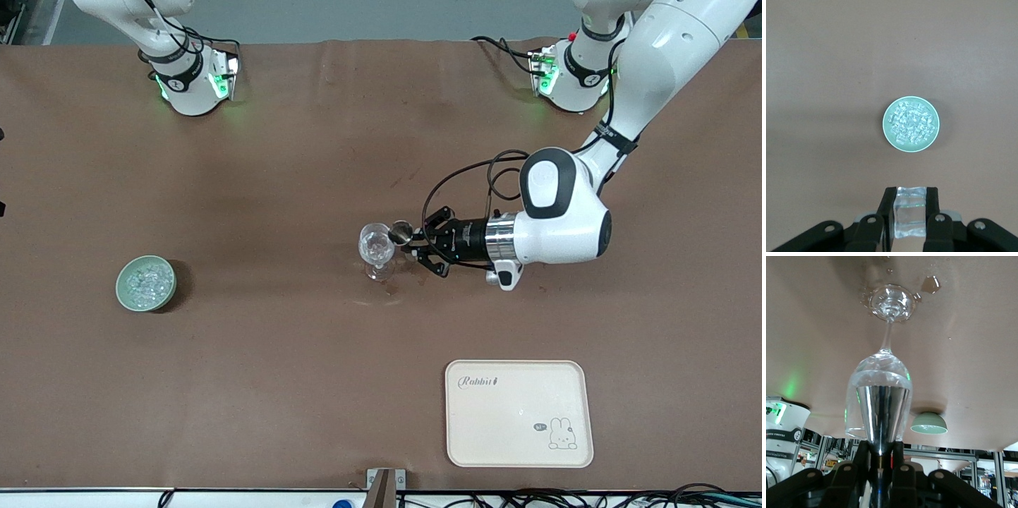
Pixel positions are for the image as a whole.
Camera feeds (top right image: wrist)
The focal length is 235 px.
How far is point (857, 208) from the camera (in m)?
0.631
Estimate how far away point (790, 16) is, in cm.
56.9
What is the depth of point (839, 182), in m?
0.621
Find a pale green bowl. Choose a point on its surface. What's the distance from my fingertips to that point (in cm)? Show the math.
Where the fingertips would meet: pixel (911, 200), depth: about 16.4 cm
Pale green bowl: pixel (886, 124), depth: about 57.0 cm
Forward = object depth - fingertip depth = 57.0 - 16.4 = 40.6 cm
Right of the fingertips: about -8.6 cm
Down from the fingertips: about -3.5 cm
Total distance = sqrt(forward^2 + right^2 + down^2) = sqrt(40.6^2 + (-8.6)^2 + (-3.5)^2) = 41.6 cm
